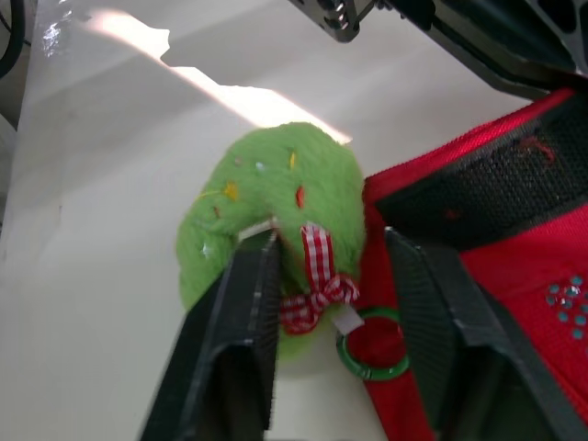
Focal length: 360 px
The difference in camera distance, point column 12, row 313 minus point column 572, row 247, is 2 in.
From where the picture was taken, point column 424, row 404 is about 3 in away.
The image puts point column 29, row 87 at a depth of 9 in.
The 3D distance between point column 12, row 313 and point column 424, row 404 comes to 6 in.
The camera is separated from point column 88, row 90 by 8 in.
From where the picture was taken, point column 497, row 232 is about 4 in away.
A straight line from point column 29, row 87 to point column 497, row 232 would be 11 in long.
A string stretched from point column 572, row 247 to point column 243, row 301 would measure 3 in.
